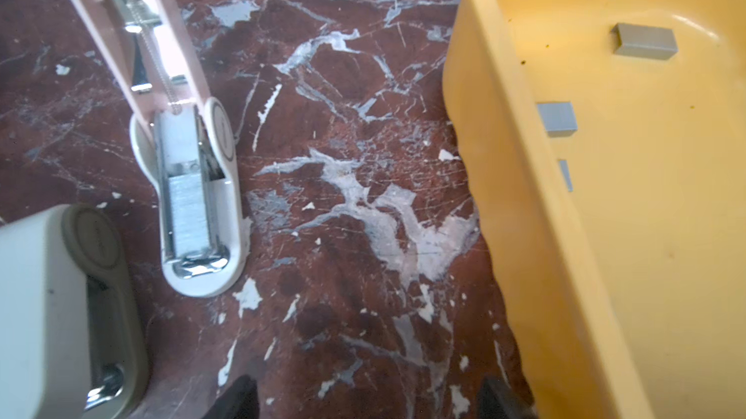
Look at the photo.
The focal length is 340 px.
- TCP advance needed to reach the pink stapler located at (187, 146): 0.053 m
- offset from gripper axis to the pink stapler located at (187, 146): left 0.061 m, then up 0.049 m
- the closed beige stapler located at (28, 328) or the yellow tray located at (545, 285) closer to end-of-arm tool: the yellow tray
